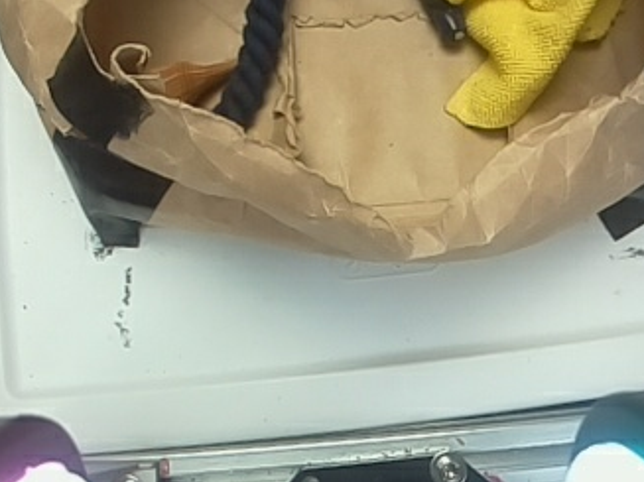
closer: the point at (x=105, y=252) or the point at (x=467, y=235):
The point at (x=467, y=235)
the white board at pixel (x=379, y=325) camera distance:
0.299 m
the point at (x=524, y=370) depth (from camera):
0.295 m
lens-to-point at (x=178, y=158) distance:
0.183 m
